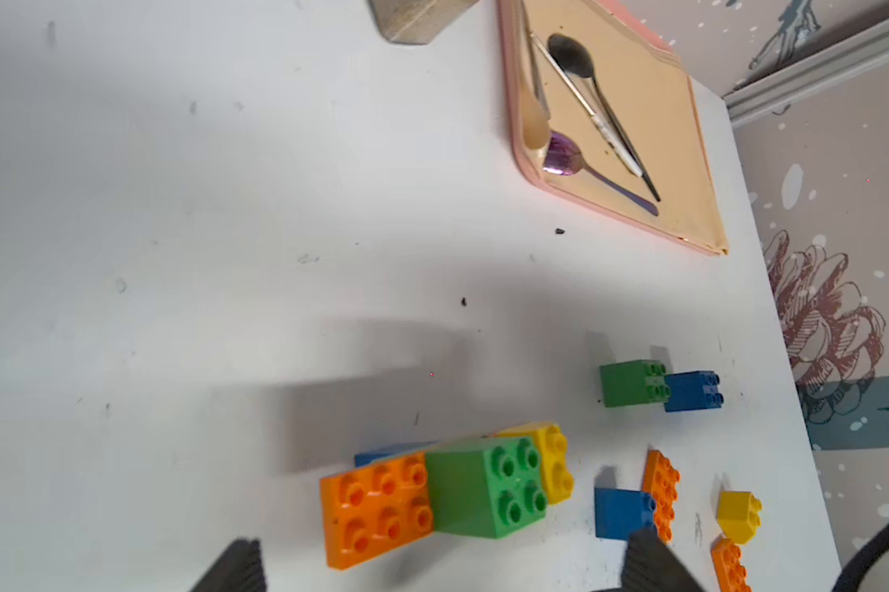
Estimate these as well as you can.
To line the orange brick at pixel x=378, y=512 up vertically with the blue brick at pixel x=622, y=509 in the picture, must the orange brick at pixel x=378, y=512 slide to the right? Yes.
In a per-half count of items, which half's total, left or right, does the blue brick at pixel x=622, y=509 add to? Right.
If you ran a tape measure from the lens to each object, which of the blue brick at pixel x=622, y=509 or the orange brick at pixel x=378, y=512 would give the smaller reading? The orange brick.
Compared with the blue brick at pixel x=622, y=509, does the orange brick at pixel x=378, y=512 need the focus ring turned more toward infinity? No.
